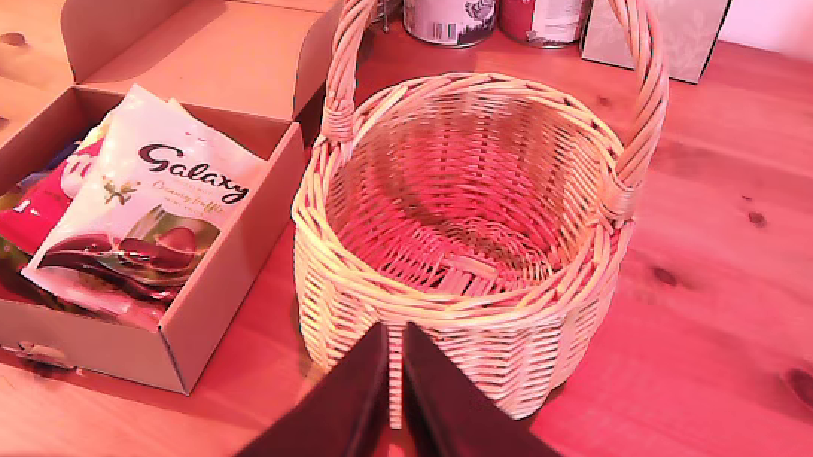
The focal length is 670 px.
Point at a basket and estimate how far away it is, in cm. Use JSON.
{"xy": [465, 204], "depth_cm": 49.4}
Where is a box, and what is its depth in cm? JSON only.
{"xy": [189, 12], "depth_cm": 65.5}
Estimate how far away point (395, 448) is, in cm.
38.5
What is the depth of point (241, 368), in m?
0.42
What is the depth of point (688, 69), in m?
0.63
